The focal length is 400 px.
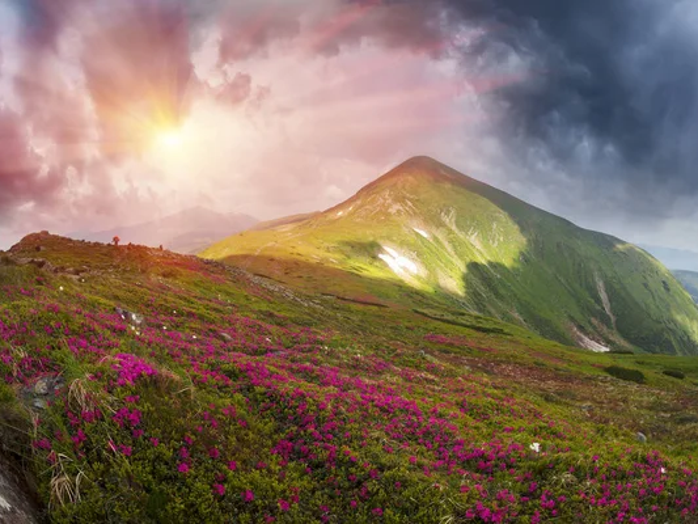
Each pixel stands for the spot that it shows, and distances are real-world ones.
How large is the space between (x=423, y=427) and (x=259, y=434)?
26.8 feet

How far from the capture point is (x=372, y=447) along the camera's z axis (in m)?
14.9

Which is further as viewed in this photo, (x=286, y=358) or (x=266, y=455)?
(x=286, y=358)

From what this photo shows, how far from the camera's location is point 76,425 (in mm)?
11154

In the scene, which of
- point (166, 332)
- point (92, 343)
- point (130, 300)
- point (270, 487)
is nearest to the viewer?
point (270, 487)

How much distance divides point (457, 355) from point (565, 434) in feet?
131

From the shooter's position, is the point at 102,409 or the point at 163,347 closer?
the point at 102,409

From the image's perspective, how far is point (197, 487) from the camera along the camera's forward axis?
10.7 meters

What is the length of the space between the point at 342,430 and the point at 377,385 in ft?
29.3

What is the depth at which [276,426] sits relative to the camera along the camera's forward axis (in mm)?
15007

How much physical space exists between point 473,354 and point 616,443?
44.4 metres

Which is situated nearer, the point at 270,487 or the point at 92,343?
the point at 270,487

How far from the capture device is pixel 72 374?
42.8ft

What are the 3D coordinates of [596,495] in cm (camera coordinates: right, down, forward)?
(856, 811, 1395)

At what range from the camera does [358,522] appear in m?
11.5

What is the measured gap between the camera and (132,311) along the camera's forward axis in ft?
95.2

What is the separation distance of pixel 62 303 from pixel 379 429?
18.1 metres

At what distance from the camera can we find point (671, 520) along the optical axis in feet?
43.8

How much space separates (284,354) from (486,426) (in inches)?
553

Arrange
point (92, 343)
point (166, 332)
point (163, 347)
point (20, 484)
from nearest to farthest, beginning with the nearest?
1. point (20, 484)
2. point (92, 343)
3. point (163, 347)
4. point (166, 332)

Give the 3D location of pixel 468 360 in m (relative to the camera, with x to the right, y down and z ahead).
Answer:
(16.59, 13.87, 56.09)

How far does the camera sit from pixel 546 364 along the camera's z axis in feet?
225

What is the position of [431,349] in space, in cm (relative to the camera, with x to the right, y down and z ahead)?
(1268, 1351, 6194)
